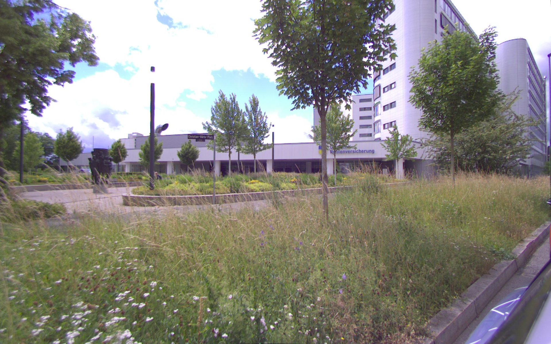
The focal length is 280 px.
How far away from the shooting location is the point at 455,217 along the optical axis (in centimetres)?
642

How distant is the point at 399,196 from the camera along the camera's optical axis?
26.9 feet

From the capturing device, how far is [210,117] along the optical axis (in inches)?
796

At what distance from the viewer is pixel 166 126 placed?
6665cm

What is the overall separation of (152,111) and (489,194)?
13.3 metres

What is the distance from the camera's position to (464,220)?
21.9ft

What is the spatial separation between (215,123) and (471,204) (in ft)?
56.2

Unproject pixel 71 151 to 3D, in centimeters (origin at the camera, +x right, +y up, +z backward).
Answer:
(-2163, 183, -3076)

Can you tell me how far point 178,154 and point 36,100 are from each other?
1238 inches

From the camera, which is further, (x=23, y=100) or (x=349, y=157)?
(x=349, y=157)

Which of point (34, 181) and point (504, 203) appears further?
point (34, 181)

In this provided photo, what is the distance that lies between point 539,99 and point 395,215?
331 ft

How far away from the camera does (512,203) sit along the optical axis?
310 inches

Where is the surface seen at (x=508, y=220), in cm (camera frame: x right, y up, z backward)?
(538, -112, -646)

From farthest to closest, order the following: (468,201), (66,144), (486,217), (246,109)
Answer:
1. (66,144)
2. (246,109)
3. (468,201)
4. (486,217)

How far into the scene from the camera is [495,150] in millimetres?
16208

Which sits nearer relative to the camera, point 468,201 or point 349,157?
point 468,201

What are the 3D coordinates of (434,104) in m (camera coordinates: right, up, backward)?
(6.52, 2.46, -11.40)

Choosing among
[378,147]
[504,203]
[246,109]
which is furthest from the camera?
[378,147]

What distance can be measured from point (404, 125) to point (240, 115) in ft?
117

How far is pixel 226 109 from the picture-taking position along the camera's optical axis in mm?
19987

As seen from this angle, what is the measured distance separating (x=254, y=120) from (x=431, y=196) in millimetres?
17696

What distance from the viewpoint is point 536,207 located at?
762 centimetres
